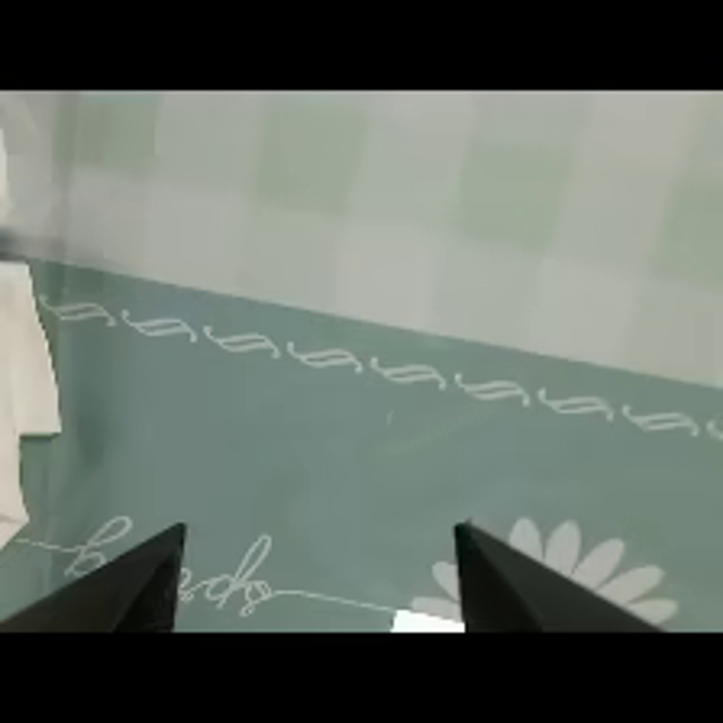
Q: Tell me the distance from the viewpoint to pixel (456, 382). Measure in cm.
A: 30.9
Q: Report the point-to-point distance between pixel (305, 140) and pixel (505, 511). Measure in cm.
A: 17.6
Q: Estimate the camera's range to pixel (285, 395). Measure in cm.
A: 31.8
